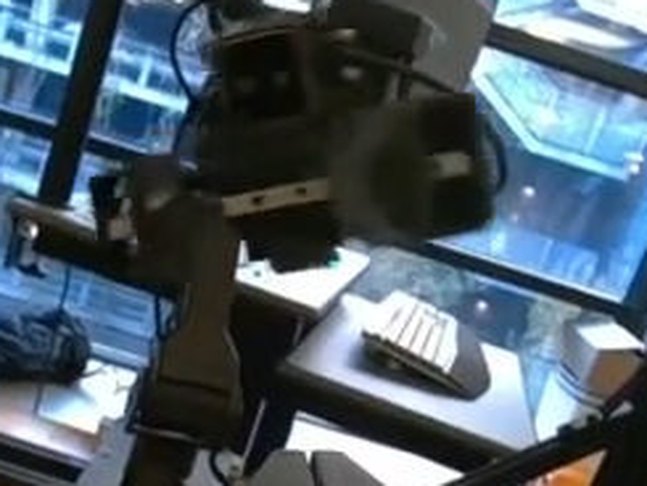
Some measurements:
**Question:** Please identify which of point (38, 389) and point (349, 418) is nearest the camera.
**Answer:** Point (349, 418) is the nearer one.

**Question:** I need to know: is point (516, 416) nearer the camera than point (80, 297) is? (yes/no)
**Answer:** yes

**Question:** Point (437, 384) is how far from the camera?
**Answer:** Close to 4.1 feet.

